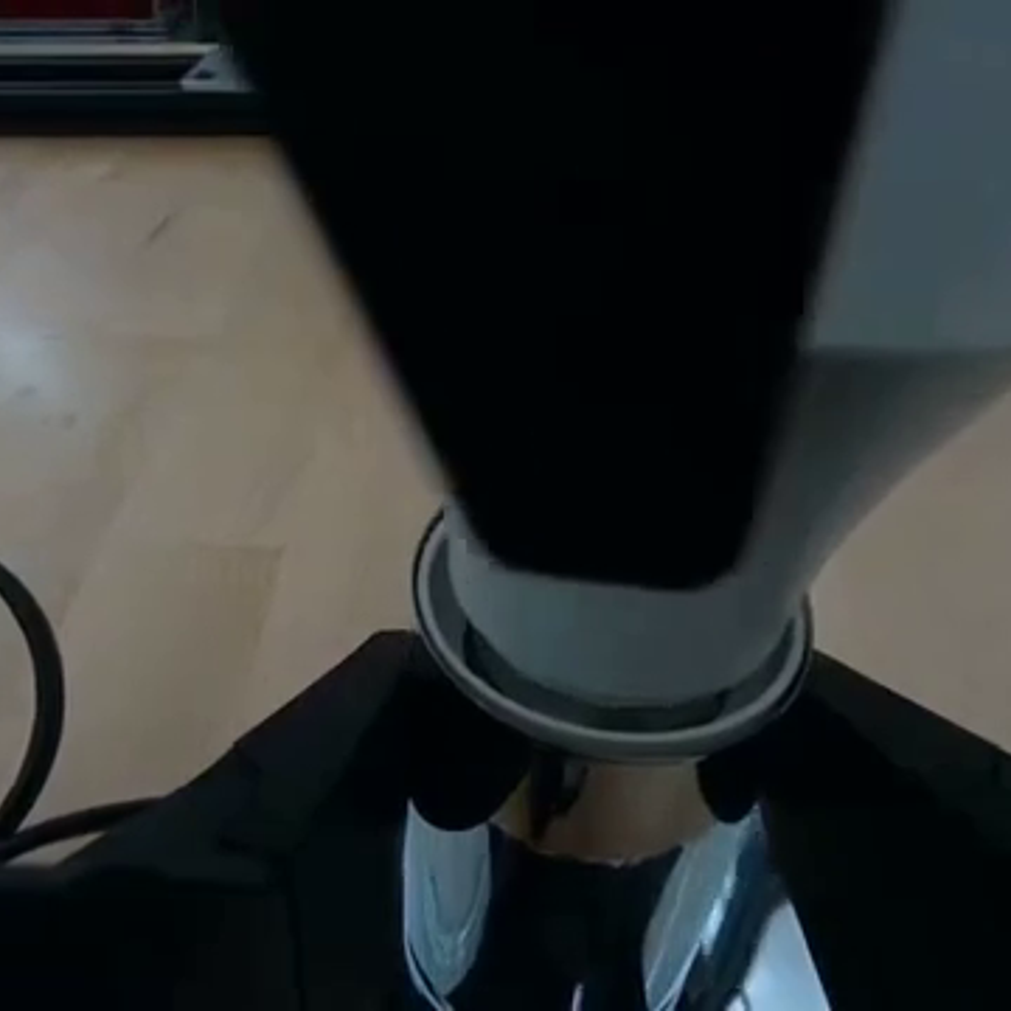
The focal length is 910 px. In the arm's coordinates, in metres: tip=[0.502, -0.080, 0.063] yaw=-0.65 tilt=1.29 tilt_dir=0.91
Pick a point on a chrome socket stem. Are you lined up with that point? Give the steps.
Chrome socket stem: at (442, 894)
Going straight down, the gripper lands at: (552, 915)
Offset right in the image ≈ -0.015 m
Offset up in the image ≈ -0.019 m (measured in the arm's xy plane; from this camera angle, the point appears above the landing spot)
Image right, in the arm's axes = (cos(yaw), sin(yaw)) = (cos(-0.65), sin(-0.65)) = (0.796, -0.605)
Image up, in the arm's axes = (-sin(yaw), cos(yaw)) = (0.605, 0.796)
Move = offset right × image right + offset up × image up = -0.015 × (0.796, -0.605) + (-0.019) × (0.605, 0.796) = (-0.023, -0.006) m
Goal = tip + move = (0.502, -0.080) + (-0.023, -0.006) = (0.479, -0.086) m
Length of the move = √((-0.023)² + (-0.006)²) = 0.024 m
Lined up (within 0.02 m)? 0.024 ≥ 0.02, so no
